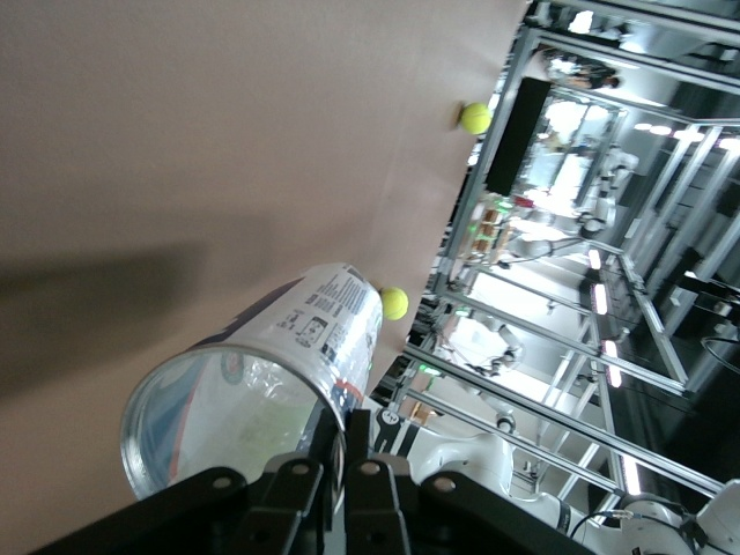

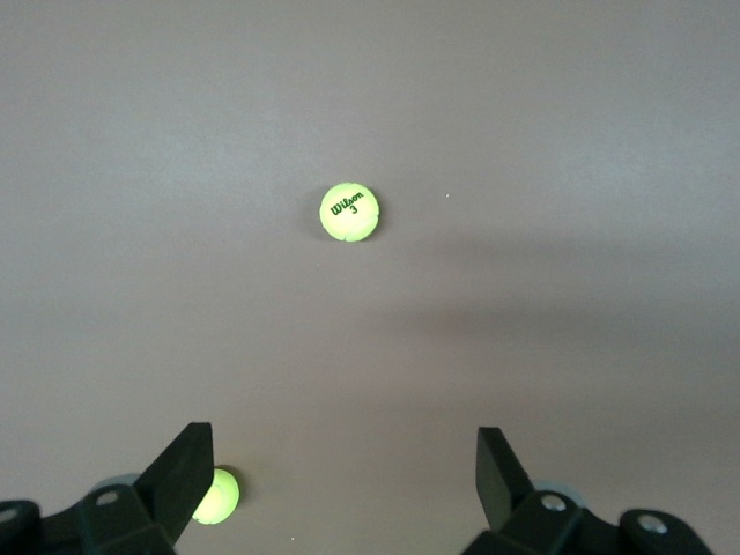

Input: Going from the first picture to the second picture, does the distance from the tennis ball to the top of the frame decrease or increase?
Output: Increase
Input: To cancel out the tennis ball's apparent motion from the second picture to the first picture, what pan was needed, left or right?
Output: Right
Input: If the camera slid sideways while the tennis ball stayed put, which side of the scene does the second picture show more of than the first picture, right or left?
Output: Right
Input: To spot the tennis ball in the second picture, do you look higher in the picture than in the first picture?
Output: No
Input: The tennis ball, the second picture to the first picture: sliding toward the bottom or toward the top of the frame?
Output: Toward the top
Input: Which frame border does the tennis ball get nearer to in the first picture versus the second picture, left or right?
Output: Right
